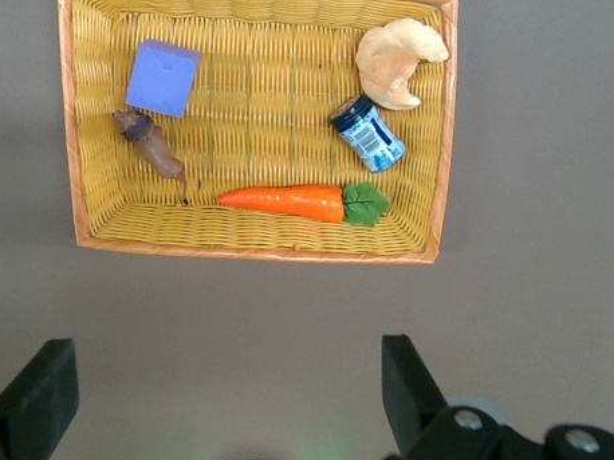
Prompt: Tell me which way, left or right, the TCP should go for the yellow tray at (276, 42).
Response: right

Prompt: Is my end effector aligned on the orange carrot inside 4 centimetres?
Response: Nope.

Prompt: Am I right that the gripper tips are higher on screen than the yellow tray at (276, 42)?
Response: Nope.

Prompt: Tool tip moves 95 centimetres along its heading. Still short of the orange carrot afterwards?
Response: Nope.

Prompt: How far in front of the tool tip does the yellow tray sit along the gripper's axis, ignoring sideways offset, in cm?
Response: 42.7

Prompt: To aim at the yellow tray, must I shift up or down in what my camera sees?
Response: up

